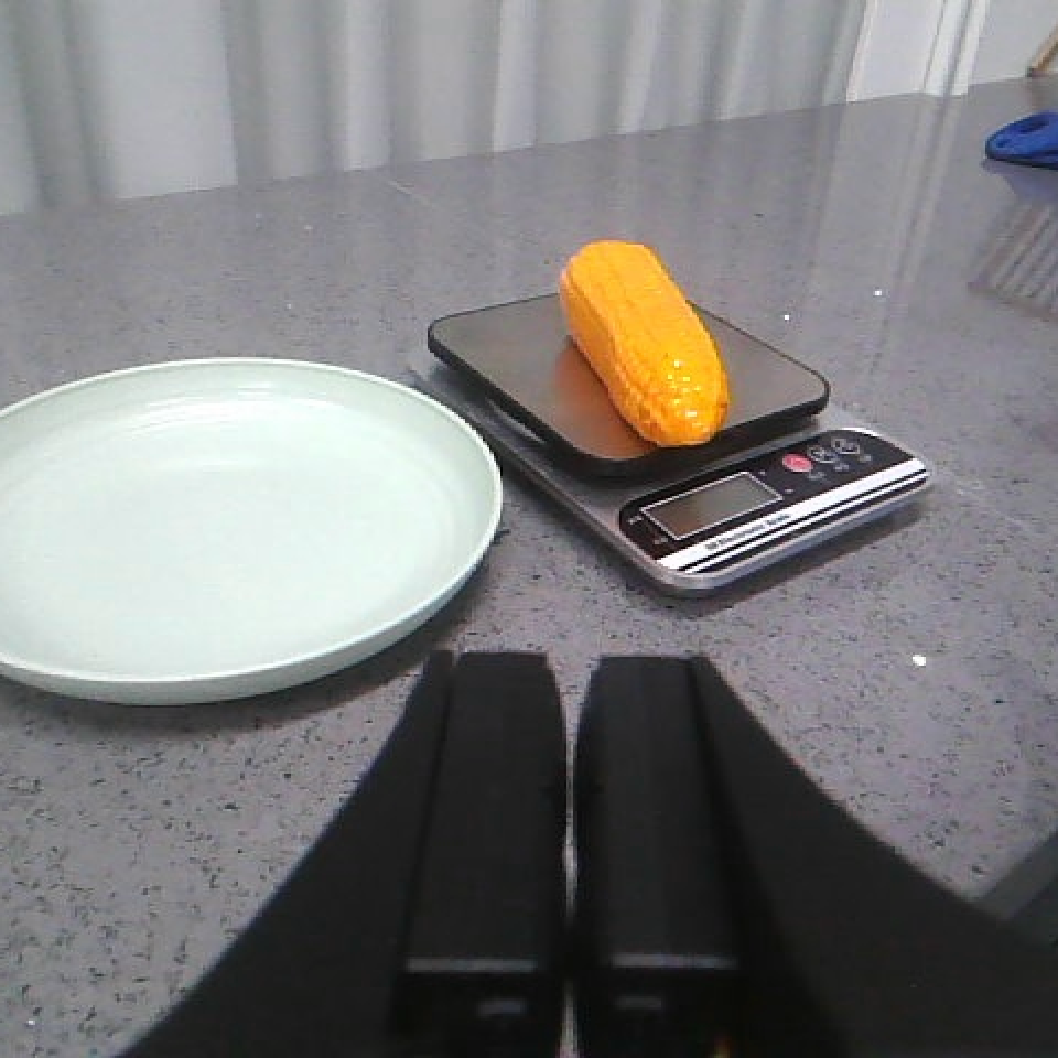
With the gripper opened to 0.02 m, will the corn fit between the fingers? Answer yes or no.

no

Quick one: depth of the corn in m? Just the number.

0.416

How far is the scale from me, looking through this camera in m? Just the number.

0.411

